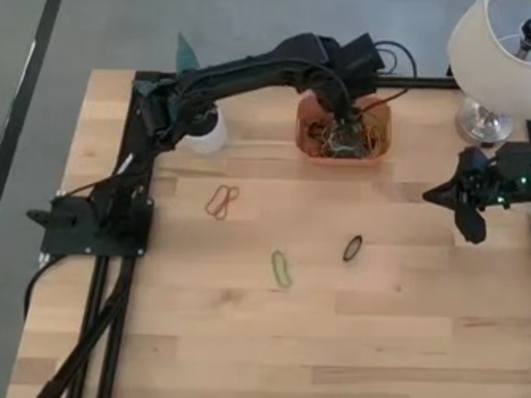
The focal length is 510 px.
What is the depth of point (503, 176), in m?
0.824
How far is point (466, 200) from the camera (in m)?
0.836
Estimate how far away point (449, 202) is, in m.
0.882
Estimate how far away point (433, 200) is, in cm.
89.6
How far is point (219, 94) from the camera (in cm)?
74.7
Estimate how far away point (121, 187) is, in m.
0.866
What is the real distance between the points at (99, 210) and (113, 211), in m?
0.038
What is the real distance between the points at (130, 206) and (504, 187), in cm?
65.6
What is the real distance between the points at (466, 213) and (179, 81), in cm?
48.1
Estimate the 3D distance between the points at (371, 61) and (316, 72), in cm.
11.0
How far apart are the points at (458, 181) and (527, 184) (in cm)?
13.5
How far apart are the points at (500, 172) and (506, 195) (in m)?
0.042
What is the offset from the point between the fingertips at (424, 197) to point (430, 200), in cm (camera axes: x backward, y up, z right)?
0.9, -0.5, 1.0
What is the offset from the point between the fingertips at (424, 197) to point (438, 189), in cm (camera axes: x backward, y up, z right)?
1.7, 1.5, 2.2
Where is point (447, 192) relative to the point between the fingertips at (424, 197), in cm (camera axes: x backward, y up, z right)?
3.8, 1.1, 3.4
